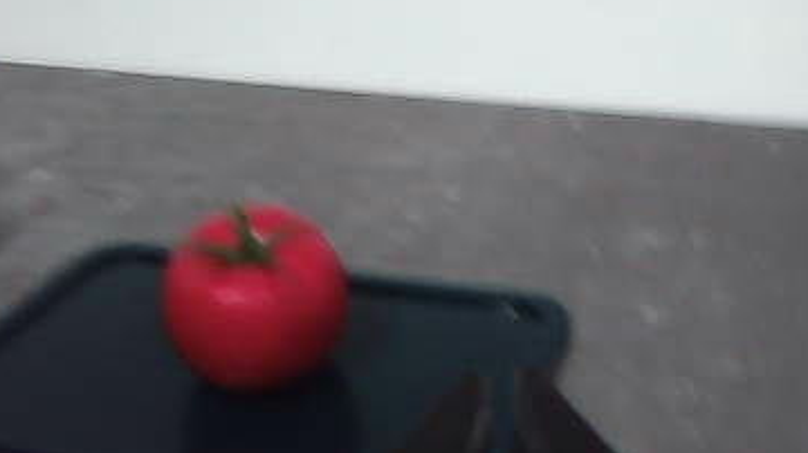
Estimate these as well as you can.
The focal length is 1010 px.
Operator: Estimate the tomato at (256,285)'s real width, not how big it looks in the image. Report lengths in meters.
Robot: 0.074 m
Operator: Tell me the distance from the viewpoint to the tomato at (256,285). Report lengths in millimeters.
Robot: 412 mm
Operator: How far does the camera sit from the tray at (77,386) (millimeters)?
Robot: 444 mm
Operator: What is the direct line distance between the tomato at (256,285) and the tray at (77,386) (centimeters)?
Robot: 10.4 cm
